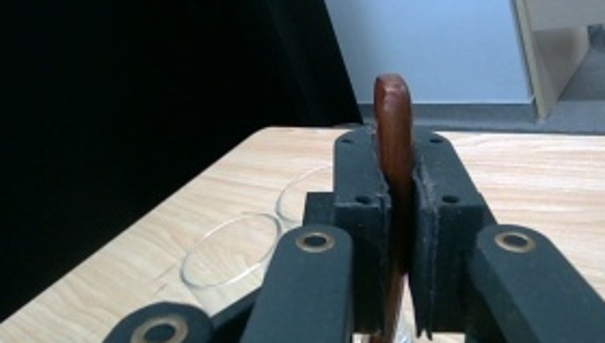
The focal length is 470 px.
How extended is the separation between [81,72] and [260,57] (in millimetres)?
608

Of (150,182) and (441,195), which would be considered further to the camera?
(150,182)

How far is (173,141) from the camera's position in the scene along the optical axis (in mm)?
1567

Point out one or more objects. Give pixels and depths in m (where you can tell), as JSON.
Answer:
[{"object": "spoon", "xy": [392, 132], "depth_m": 0.090}, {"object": "glasses", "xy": [238, 247]}]

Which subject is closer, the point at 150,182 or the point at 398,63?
the point at 150,182

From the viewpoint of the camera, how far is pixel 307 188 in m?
0.369

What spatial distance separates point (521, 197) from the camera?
37.6 centimetres

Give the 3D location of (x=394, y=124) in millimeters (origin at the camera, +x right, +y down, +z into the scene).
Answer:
(18, -9, 89)

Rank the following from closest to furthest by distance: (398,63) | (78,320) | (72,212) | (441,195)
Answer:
(441,195) < (78,320) < (72,212) < (398,63)

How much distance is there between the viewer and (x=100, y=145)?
1.402 m

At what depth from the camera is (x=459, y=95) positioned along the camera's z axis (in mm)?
1683

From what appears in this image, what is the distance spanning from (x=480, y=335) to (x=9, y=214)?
4.641 feet

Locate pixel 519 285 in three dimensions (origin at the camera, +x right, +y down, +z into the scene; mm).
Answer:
(28, 15, 59)

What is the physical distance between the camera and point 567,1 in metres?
1.265

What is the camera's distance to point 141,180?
4.936 feet

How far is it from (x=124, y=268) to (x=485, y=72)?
138.9 cm

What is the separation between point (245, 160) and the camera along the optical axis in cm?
66.7

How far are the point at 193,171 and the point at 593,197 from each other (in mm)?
1426
